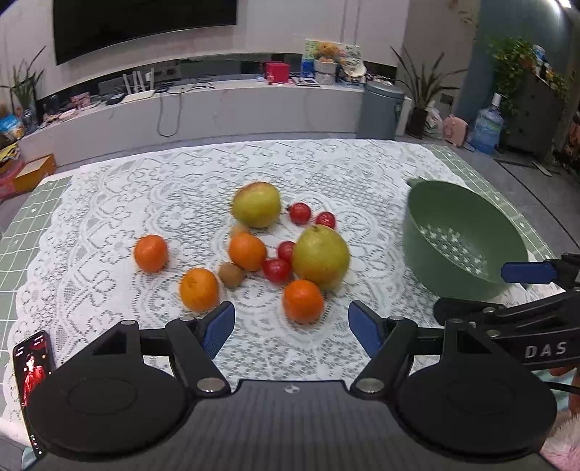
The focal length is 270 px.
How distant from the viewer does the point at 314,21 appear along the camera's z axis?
131.6 centimetres

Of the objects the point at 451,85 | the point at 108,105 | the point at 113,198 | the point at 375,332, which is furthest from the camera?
the point at 451,85

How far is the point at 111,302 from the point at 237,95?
144.6 cm

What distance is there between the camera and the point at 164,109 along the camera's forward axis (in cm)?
131.0

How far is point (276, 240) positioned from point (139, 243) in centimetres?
18.0

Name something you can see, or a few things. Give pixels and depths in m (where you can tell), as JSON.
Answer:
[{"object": "grey bin", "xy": [381, 109], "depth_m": 1.393}, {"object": "water bottle", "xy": [486, 129]}, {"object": "empty green colander", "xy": [464, 239], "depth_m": 0.380}, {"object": "round green apple", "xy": [256, 204], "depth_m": 0.343}, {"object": "brown kiwi", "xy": [231, 274], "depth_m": 0.294}, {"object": "long white counter", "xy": [218, 105], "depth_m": 1.392}]

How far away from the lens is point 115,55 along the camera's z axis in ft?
3.719

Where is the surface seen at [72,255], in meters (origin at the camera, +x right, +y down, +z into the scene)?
(-0.331, 0.021, 0.309)

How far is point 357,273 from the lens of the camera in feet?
1.093

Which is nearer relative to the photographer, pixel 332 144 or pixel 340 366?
pixel 340 366

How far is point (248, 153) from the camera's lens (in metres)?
0.536

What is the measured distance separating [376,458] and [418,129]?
2.202 m

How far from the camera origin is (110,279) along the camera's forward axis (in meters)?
0.290

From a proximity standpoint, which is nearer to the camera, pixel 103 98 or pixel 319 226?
pixel 319 226

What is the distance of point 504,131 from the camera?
72.18 inches

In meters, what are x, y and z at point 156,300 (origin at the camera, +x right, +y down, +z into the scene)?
(-0.156, 0.068, 0.280)

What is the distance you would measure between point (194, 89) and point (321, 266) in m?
1.529

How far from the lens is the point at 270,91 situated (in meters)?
1.410
